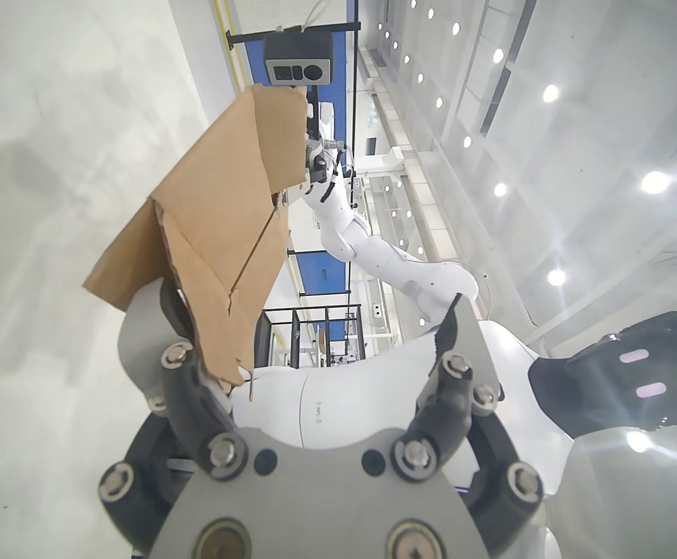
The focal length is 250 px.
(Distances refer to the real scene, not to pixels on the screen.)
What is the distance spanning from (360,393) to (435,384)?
0.43 m

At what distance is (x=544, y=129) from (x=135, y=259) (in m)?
5.01

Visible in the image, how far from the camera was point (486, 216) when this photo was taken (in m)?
4.56

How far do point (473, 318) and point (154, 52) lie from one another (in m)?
0.51

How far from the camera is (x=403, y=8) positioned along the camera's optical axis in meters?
5.02

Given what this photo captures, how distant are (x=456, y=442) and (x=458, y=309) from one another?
0.185ft

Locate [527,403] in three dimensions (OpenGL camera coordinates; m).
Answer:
(0.304, -0.176, -0.359)

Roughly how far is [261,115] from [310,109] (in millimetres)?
215

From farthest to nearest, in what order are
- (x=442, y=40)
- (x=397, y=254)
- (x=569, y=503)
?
1. (x=442, y=40)
2. (x=569, y=503)
3. (x=397, y=254)

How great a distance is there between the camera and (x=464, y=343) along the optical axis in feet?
0.30

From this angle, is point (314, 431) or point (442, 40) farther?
point (442, 40)

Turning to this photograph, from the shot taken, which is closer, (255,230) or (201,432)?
(201,432)

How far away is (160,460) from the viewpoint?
0.216 ft

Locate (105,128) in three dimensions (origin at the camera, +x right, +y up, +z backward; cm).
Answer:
(-23.7, 17.0, -25.7)

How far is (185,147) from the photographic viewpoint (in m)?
0.42

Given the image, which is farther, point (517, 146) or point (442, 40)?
point (442, 40)

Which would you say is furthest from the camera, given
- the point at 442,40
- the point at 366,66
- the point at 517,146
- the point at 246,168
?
the point at 366,66

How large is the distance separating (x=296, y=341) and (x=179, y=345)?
2.64 metres

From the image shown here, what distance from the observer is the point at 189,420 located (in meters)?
0.07

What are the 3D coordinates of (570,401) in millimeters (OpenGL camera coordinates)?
(393, -186, -374)

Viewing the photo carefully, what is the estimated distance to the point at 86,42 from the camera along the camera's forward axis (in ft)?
0.72

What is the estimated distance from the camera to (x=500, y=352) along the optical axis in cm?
40.8

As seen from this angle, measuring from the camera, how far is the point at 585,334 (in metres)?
3.16
